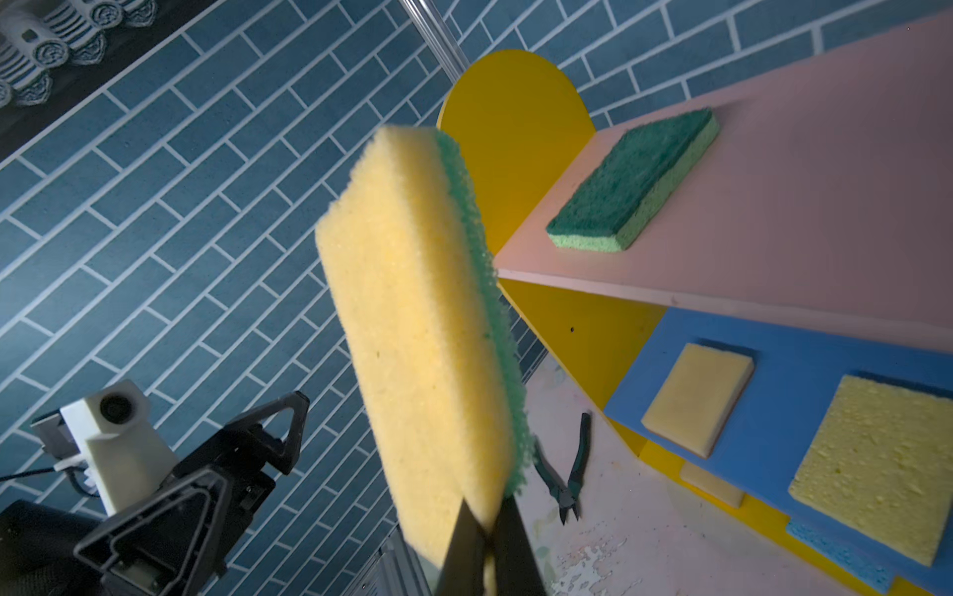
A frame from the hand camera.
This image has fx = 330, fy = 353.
Camera-to-tan foam sponge at pixel x=686, y=414 range? I need it in meters. Answer in a sentence.
Answer: It's about 0.375 m away.
How far would I have to move to get from the tan foam sponge at pixel x=686, y=414 to the blue board at pixel x=802, y=361 in a straight line? I need it in meters. Tell me briefly.
Answer: Best guess: 0.128 m.
The tan foam sponge at pixel x=686, y=414: how long? I need it in meters. Tell me briefly.
Answer: Looks like 0.118 m.
If you measured straight from the pliers at pixel x=564, y=493 to the pale yellow sponge at pixel x=402, y=245 with a ruler, what would you get? I need it in meters. Tell me briefly.
Answer: About 0.598 m apart.
